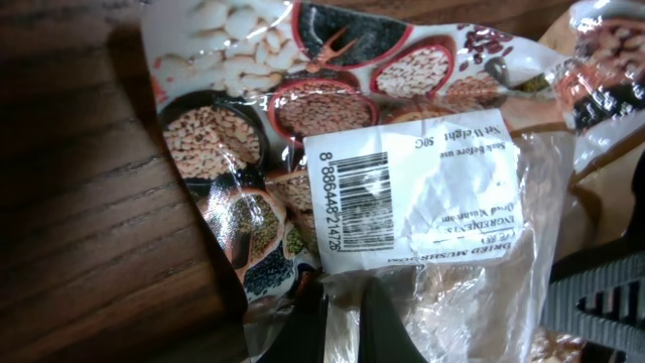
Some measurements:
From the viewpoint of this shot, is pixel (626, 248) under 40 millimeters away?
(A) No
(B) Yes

(A)

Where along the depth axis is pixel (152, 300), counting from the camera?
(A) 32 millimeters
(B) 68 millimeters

(B)

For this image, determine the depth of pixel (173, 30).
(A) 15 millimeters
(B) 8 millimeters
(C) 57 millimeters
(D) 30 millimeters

(C)

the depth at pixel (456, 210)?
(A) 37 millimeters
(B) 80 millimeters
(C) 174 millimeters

(B)

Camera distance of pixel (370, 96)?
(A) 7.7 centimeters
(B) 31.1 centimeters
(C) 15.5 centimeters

(A)

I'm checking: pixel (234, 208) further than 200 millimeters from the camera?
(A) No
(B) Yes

(A)

